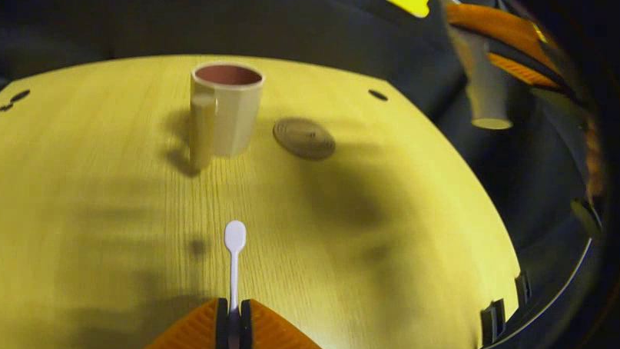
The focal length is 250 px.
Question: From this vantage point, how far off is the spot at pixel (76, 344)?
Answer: roughly 7.4 centimetres

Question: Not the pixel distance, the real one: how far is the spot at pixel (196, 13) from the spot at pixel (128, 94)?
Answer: roughly 24.0 centimetres

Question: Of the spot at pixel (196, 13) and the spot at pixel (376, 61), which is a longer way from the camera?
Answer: the spot at pixel (376, 61)

